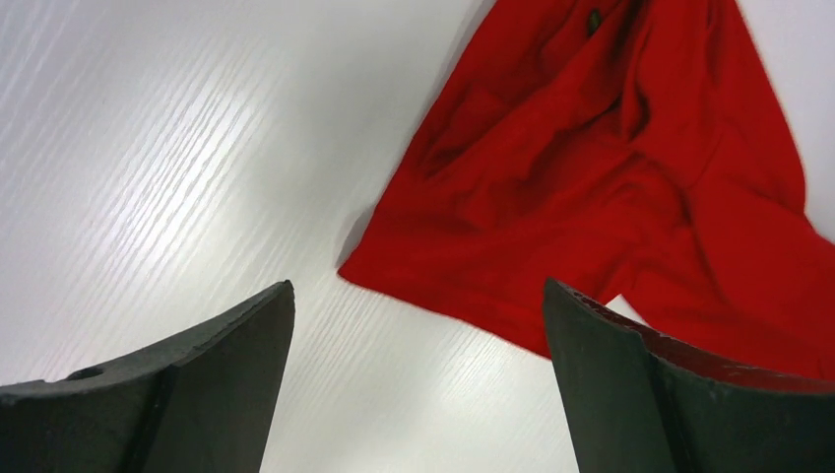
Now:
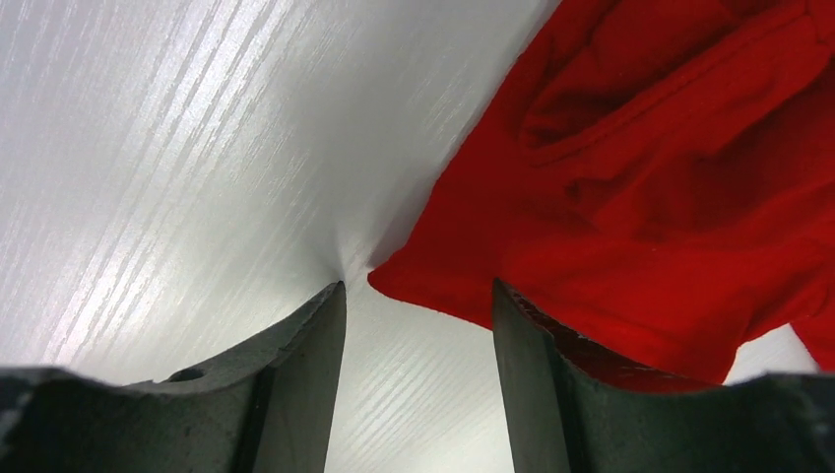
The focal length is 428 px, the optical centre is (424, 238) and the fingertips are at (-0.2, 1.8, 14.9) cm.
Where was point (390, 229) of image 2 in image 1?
[348, 241]
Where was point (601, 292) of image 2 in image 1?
[490, 279]
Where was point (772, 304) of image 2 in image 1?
[602, 282]
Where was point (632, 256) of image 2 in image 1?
[503, 252]
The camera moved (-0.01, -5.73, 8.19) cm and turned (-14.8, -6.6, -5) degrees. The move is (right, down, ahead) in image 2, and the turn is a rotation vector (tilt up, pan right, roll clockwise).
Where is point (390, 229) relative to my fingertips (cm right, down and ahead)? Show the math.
Same point in image 1: (348, 241)
Lens distortion: small
Without the rotation = (348, 241) rotated by (14.8, 6.6, 5) degrees = (402, 124)
Disparity in y = 124 - 229 = -105 px
Pixels from centre = 124 - 238 = -114 px
Depth = (focal length × move down - pixels from centre × move ahead) / disparity = (428 × (-5.73) - (-114) × 8.19) / (-105) = (-2452.44 - (-933.66)) / (-105) = -1518.78 / (-105) = 14.5 cm
Right of the camera = (x - centre x) × depth / focal length = (390 - 424) × 14.5 / 428 = -1.2 cm
Down from the camera = (y - centre y) × depth / focal length = (229 - 238) × 14.5 / 428 = -0.3 cm
Offset = (right, down, depth) - fingertips = (-1.2, -0.3, 14.5) - (-0.2, 1.8, 14.9) = (-1.0, -2.1, -0.4) cm
Is that point where the fingertips would close? maybe
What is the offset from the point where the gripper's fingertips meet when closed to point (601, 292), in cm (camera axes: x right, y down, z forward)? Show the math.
Same point in image 1: (490, 279)
Lens distortion: small
Without the rotation = (490, 279) rotated by (14.8, 6.6, 5) degrees = (543, 175)
Disparity in y = 175 - 292 = -117 px
Pixels from centre = 175 - 238 = -63 px
Depth = (focal length × move down - pixels from centre × move ahead) / disparity = (428 × (-5.73) - (-63) × 8.19) / (-117) = (-2452.44 - (-515.97)) / (-117) = -1936.47 / (-117) = 16.6 cm
Right of the camera = (x - centre x) × depth / focal length = (601 - 424) × 16.6 / 428 = 6.9 cm
Down from the camera = (y - centre y) × depth / focal length = (292 - 238) × 16.6 / 428 = 2.1 cm
Offset = (right, down, depth) - fingertips = (6.9, 2.1, 16.6) - (-0.2, 1.8, 14.9) = (7.1, 0.3, 1.7) cm
Is that point where the fingertips would close? no
